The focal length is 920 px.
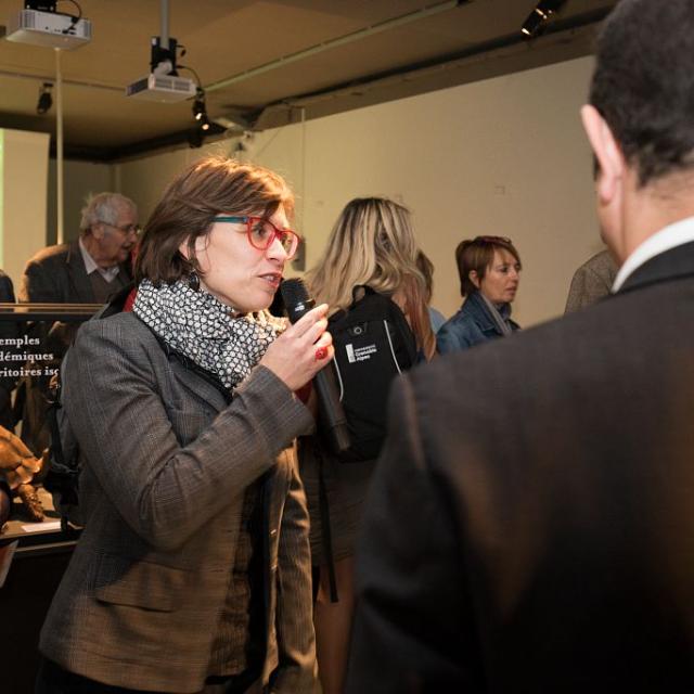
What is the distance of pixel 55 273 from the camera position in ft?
15.9

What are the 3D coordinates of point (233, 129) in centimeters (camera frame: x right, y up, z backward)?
(-130, 250, -1059)

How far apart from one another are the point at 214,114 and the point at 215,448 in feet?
32.7

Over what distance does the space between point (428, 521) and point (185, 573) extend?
3.01 ft

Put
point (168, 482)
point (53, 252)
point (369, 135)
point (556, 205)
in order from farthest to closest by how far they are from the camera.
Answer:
1. point (369, 135)
2. point (556, 205)
3. point (53, 252)
4. point (168, 482)

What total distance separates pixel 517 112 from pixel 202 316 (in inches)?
224

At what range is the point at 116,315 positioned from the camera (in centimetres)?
157

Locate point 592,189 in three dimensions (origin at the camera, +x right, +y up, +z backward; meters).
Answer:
(1.67, 1.07, -6.27)

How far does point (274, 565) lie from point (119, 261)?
383cm

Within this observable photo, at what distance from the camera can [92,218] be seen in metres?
5.10

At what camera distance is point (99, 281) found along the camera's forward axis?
201 inches

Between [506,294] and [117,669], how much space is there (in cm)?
334

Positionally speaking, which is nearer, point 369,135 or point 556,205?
point 556,205

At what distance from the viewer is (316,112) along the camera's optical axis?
976 centimetres

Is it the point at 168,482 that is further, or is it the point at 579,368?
the point at 168,482

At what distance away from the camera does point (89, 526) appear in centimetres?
155

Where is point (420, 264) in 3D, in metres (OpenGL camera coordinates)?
(0.28, 0.32, -3.54)

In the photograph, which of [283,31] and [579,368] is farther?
[283,31]

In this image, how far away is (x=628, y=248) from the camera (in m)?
0.75

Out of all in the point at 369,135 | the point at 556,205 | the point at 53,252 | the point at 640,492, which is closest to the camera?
the point at 640,492

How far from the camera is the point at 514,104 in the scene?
684 cm

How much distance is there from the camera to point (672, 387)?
662 millimetres

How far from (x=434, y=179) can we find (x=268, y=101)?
3.31m
